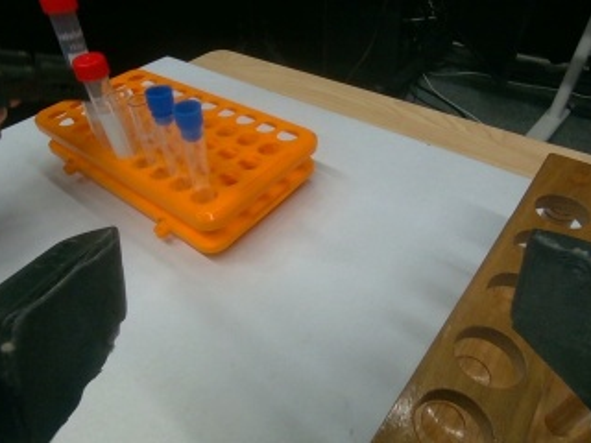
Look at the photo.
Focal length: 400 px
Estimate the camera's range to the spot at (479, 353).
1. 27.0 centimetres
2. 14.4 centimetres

2

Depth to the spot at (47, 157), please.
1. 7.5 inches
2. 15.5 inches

2

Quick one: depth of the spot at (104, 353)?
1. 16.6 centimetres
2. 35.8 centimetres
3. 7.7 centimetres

3

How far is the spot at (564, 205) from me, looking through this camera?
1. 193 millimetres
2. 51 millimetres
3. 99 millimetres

1

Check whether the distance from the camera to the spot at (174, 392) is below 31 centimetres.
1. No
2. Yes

2

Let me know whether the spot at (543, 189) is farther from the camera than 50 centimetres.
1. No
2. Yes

1

